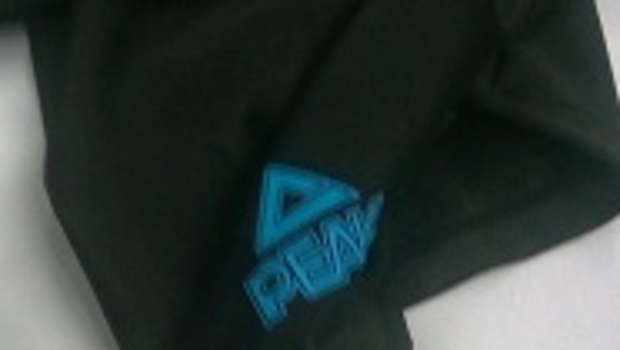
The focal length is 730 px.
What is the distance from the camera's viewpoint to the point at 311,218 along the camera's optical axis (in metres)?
0.137

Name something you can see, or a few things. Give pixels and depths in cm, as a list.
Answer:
- blue logo (311, 245): 13.5 cm

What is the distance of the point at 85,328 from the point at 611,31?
19.3cm

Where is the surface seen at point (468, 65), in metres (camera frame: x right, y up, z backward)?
(0.036, 0.026, -0.175)

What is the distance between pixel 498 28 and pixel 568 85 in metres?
0.044

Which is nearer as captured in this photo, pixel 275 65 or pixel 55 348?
pixel 55 348

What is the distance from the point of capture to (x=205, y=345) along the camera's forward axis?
147 millimetres

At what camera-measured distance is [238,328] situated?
0.458 ft

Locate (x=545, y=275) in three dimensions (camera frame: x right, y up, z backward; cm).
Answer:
(6.2, -2.7, -20.2)

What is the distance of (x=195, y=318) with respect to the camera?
0.155 m

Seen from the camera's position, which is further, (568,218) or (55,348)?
(568,218)

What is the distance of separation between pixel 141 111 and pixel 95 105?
12 mm

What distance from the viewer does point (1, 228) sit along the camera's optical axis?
6.76 inches

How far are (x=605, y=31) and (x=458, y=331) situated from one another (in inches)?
4.82

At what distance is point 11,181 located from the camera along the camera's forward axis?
0.178 metres

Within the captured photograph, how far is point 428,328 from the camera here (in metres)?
0.187

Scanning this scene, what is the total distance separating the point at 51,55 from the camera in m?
0.190
